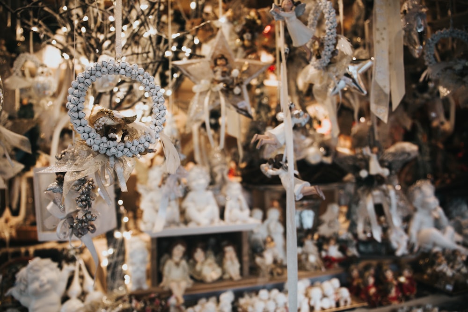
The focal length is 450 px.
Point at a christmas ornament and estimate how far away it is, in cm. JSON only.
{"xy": [353, 78], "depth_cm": 82.1}
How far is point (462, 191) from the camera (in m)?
1.35
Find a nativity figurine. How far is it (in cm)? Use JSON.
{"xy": [177, 272], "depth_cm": 102.3}
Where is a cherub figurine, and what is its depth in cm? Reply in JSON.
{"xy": [283, 175], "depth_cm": 79.1}
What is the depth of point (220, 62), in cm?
87.3
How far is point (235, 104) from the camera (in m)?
0.89
